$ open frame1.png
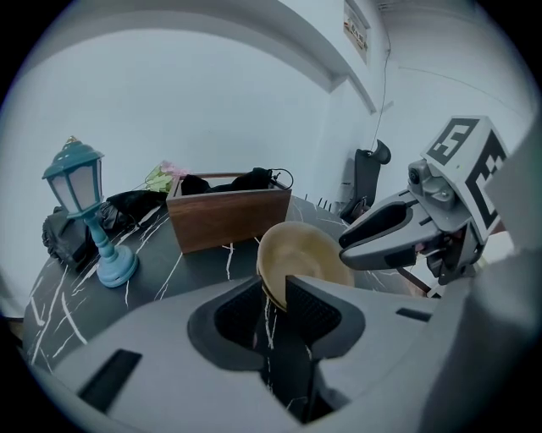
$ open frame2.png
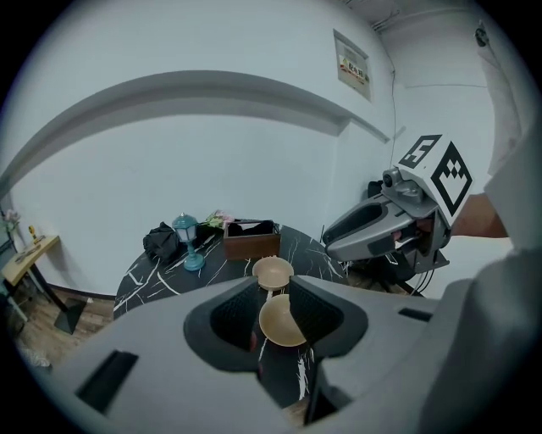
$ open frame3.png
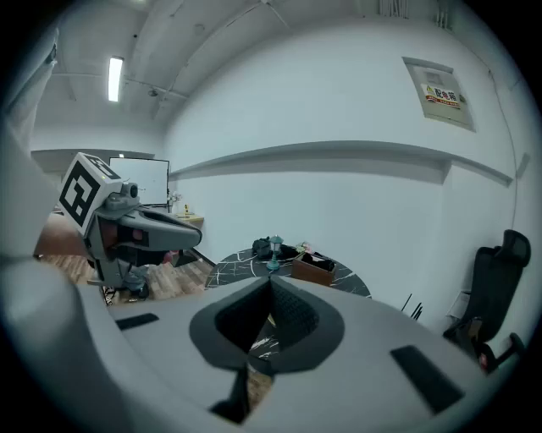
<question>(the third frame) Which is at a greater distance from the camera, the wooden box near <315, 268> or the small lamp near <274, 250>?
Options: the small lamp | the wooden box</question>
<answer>the small lamp</answer>
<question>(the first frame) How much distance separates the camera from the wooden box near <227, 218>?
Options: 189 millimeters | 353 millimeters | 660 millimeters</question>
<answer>189 millimeters</answer>
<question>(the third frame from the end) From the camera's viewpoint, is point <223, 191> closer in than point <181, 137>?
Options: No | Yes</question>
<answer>Yes</answer>
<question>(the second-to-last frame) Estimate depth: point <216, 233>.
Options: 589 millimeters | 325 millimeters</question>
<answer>589 millimeters</answer>
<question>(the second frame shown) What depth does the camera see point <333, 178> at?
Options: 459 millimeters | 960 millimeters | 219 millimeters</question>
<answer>960 millimeters</answer>
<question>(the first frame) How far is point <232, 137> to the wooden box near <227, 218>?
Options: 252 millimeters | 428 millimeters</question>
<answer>428 millimeters</answer>
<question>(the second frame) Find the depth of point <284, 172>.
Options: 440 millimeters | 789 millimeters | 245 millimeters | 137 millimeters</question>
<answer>789 millimeters</answer>
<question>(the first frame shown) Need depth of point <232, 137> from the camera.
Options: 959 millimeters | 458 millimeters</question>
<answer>458 millimeters</answer>
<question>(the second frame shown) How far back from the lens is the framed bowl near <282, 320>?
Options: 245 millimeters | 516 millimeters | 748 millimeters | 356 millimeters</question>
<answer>245 millimeters</answer>
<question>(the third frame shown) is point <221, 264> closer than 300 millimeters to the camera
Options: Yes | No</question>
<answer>No</answer>
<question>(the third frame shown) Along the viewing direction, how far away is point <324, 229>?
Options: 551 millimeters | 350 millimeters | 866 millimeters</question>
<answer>866 millimeters</answer>
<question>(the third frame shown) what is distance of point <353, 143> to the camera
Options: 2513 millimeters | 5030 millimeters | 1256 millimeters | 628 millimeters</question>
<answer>628 millimeters</answer>
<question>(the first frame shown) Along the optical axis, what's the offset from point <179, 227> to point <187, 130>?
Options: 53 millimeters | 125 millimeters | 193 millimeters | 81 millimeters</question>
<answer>193 millimeters</answer>
